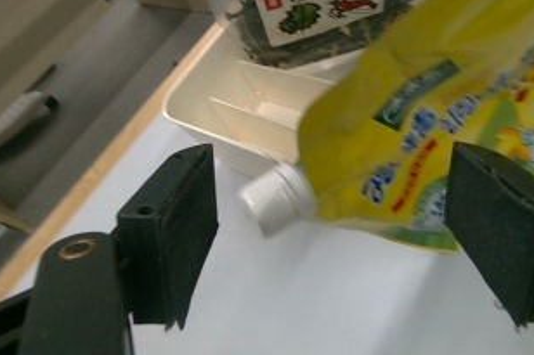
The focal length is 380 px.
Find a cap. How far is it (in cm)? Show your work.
Position in the image: (273, 198)
Endpoints: (250, 217), (308, 182)
Apparent size = √((308 − 250)² + (217 − 182)²) = 68 px
True size ≈ 2.2 cm
Distance from the camera = focal length × true size ÷ apparent size = 380 × 2.2 ÷ 68 = 12.3 cm
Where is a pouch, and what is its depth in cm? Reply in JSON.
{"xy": [462, 96], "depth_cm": 15.3}
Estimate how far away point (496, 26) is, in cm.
14.1
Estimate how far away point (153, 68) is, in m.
1.622
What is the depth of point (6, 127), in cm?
153.8
